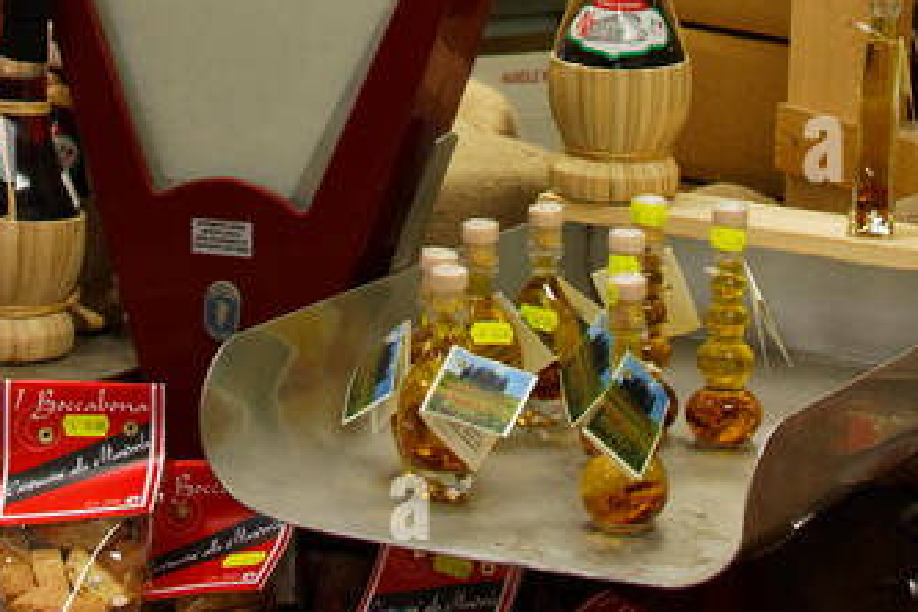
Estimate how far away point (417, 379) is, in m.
2.064
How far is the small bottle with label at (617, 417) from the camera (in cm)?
200.0
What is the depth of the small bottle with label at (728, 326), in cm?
214.5
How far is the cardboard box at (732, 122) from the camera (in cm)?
320.7
